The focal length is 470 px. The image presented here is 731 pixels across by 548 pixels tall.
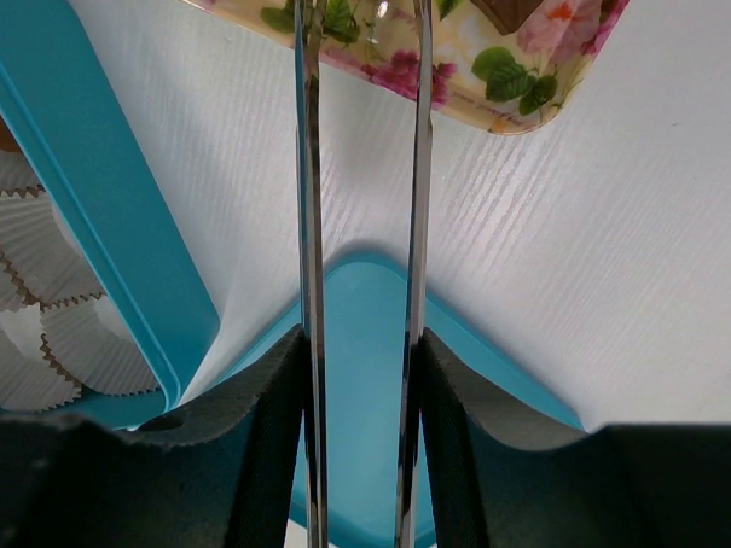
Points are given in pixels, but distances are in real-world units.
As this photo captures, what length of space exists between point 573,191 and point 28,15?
0.22 m

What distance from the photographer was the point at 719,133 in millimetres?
190

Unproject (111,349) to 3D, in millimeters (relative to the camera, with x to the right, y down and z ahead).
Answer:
(-131, 39, 243)

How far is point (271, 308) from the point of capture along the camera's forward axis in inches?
9.70

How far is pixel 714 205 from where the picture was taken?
20.4 cm

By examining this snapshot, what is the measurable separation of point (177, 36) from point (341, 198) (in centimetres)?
9.2

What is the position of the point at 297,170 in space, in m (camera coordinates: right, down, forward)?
(-0.030, -0.045, 0.209)

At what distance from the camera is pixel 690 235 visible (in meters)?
0.21

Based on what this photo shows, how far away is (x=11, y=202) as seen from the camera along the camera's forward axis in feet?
0.66

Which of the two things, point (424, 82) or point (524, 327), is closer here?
point (424, 82)

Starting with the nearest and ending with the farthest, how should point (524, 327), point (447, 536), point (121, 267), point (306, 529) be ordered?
point (447, 536) → point (121, 267) → point (524, 327) → point (306, 529)

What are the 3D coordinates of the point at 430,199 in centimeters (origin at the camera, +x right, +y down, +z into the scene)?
(2.9, -3.3, 21.2)

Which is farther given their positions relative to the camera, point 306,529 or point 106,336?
point 306,529

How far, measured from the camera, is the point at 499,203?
0.21 metres

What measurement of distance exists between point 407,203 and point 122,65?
0.433 ft

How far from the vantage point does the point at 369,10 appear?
0.18 metres

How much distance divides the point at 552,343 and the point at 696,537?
22.9 cm

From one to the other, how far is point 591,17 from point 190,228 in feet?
0.62

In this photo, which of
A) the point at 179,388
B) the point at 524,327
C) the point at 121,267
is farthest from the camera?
the point at 524,327

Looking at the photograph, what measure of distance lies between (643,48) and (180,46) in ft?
0.59

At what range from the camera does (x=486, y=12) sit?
17.3 cm

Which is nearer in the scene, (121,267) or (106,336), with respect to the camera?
(121,267)

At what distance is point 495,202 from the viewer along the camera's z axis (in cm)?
21.1
